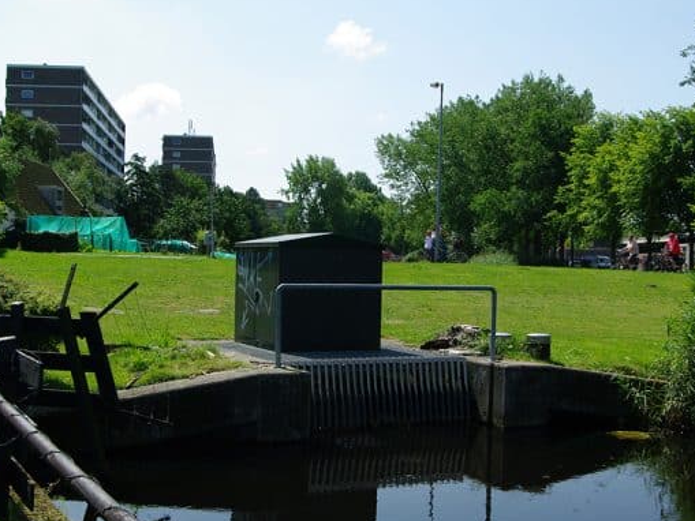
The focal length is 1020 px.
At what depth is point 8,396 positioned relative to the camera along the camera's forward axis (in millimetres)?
5925

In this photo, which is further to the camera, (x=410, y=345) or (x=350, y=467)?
(x=410, y=345)

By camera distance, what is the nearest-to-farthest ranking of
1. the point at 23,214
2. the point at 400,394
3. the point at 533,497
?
the point at 533,497
the point at 400,394
the point at 23,214

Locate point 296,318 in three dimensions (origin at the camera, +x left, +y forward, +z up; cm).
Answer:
(63, 1258, -72)

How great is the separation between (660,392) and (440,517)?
5.56 metres

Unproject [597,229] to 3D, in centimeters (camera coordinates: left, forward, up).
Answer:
(-1496, 6153, 182)

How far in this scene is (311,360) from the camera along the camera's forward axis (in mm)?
11840

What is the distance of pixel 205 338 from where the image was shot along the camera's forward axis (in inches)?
539

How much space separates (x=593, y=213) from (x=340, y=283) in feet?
170

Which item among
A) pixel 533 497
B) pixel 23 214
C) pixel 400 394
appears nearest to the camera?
pixel 533 497

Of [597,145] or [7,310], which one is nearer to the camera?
[7,310]

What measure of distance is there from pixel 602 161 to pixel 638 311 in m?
40.3

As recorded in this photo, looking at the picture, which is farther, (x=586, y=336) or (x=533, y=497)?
(x=586, y=336)

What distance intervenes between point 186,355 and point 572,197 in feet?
189

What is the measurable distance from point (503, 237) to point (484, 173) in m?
7.61

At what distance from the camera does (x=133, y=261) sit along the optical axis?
27.0 m

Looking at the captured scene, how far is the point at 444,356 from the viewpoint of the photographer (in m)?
12.9

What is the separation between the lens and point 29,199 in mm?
72940

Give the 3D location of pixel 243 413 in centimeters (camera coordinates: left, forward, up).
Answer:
(113, 1094, -167)

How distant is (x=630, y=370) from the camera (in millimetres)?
13579

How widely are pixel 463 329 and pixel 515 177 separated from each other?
5997cm

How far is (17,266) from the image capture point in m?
23.6

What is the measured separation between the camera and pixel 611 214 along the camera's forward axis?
2387 inches
